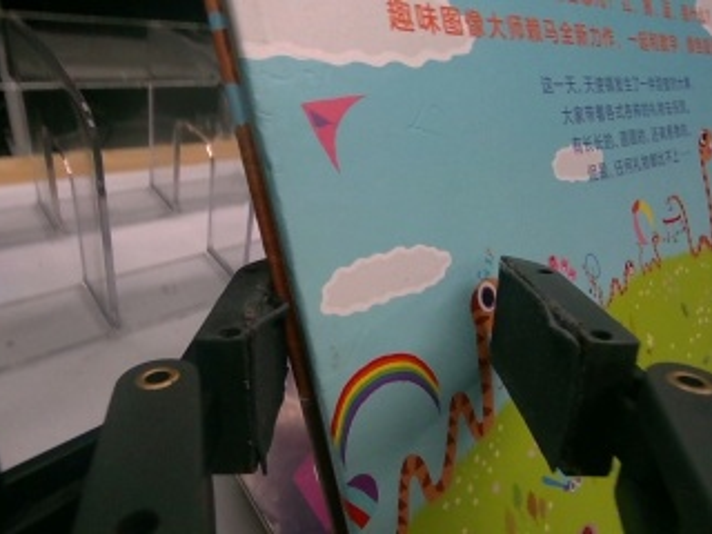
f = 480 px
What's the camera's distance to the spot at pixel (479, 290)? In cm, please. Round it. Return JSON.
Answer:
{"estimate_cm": 12}
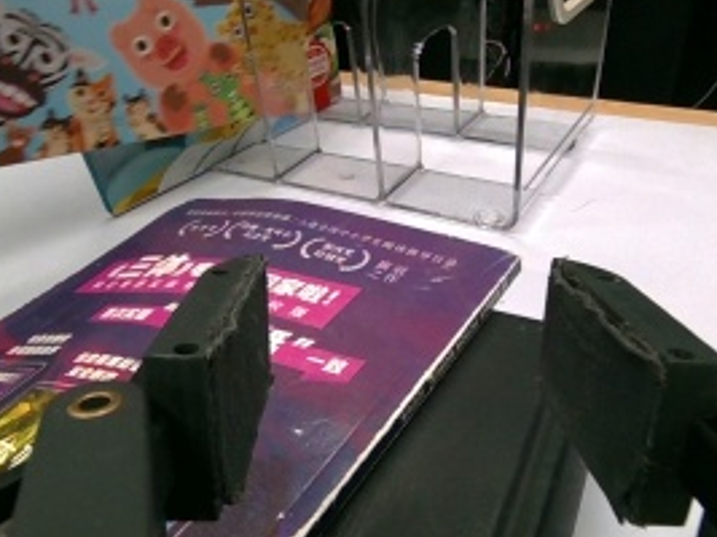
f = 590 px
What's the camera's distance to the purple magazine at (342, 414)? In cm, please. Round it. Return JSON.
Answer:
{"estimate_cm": 16}
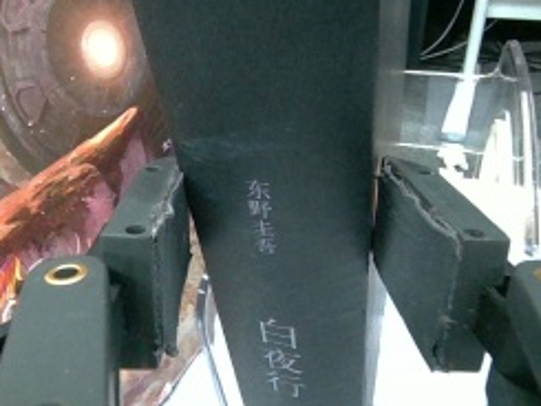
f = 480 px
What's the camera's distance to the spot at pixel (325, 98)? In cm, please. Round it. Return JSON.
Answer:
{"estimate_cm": 8}
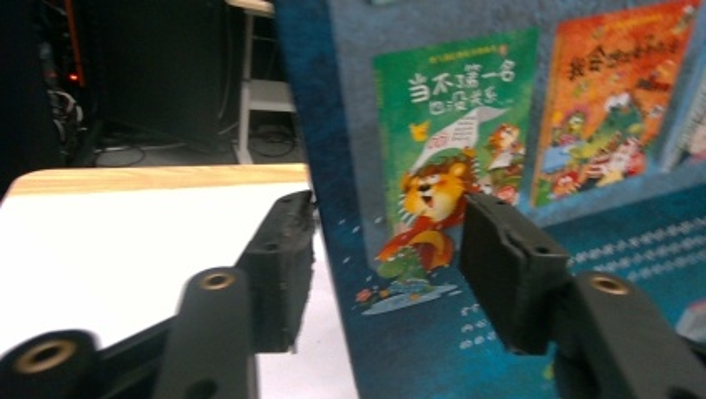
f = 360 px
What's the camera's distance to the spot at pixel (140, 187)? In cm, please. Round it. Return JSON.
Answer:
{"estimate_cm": 38}
